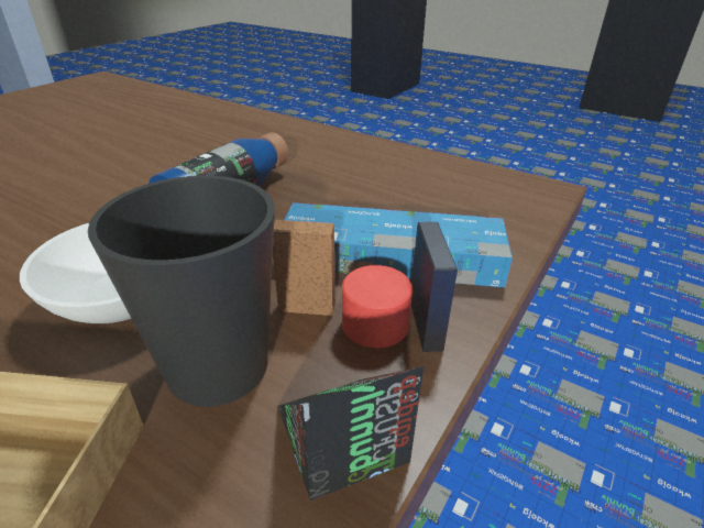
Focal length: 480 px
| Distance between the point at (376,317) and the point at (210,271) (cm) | 10.1 |
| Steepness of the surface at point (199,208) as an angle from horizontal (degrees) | 83 |
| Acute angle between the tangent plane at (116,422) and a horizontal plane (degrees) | 90 |
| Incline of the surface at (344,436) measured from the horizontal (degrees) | 90 |
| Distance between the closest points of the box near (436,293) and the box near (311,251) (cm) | 4.6 |
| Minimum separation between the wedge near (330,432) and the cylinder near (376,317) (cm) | 2.2 |
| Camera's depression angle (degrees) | 35 |
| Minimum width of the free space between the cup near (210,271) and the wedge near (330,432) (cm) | 1.6 |
